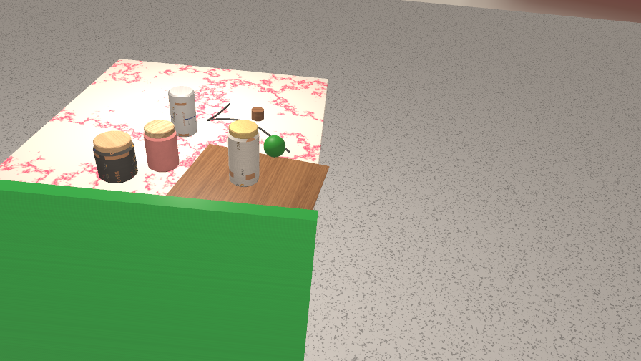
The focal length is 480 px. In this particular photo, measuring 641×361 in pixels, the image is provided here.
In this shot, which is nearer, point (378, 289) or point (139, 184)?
point (139, 184)

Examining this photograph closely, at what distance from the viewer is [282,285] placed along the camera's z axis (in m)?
0.64

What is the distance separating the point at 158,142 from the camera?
1098 millimetres

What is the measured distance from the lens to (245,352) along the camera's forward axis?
721 mm

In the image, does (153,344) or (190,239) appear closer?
(190,239)

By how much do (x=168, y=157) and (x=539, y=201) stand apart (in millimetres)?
1803

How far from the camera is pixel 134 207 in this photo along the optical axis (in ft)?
1.89

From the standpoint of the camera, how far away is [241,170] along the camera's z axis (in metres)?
1.09

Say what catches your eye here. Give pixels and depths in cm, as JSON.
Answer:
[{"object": "can", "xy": [183, 110], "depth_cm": 124.6}, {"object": "jar", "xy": [243, 152], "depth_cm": 106.6}, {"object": "ball", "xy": [274, 146], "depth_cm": 120.6}]

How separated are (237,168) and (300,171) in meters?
0.17

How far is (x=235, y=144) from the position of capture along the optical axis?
3.469 feet

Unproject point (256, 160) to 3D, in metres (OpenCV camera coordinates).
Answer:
(-0.146, -0.047, 1.098)

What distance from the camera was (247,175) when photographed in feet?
3.62

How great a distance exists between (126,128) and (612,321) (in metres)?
1.72

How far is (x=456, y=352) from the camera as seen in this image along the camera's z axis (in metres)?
1.53

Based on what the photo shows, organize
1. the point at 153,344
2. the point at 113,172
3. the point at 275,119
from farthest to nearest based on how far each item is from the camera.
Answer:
the point at 275,119
the point at 113,172
the point at 153,344

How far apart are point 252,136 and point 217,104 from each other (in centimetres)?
46.7

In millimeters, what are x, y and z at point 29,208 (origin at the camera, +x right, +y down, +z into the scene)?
(-354, 34, 585)
